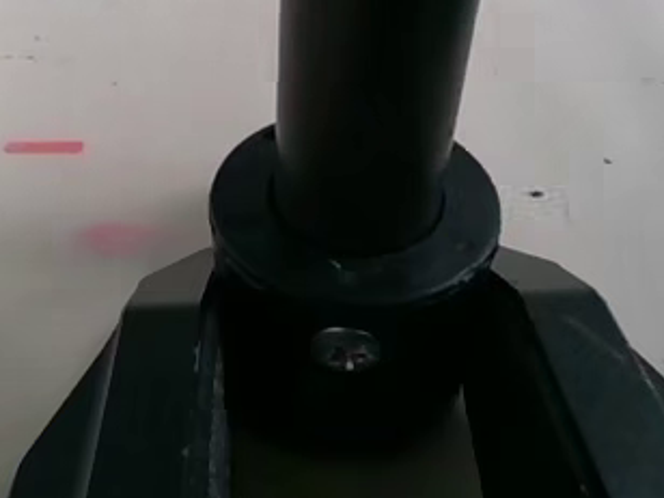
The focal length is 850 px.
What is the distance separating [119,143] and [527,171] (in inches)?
2.40

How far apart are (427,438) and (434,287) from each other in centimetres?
2.7

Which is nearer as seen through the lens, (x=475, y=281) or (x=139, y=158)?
(x=475, y=281)

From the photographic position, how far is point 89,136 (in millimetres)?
125

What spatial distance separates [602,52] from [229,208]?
93 mm

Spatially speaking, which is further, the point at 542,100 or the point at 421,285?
the point at 542,100

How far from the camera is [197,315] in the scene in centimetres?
7.6

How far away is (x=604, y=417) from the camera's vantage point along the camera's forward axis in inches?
2.62

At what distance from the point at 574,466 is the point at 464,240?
24mm

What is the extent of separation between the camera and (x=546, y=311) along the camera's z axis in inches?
2.98

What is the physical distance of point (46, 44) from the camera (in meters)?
0.138

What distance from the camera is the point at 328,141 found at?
0.235ft

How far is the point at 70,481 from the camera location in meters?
0.063

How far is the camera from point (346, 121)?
0.070m

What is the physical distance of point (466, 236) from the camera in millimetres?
81

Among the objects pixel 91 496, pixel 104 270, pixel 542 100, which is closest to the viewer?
pixel 91 496

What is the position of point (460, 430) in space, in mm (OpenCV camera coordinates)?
(14, 20, 98)

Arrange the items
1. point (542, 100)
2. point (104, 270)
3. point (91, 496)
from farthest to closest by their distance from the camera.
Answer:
point (542, 100)
point (104, 270)
point (91, 496)

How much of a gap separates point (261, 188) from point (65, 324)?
3.6 cm

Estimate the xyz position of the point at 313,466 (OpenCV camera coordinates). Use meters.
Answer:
(-0.002, 0.024, 0.094)

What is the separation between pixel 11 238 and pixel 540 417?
74 mm

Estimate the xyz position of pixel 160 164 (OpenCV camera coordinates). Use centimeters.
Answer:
(-2.5, -1.2, 12.2)
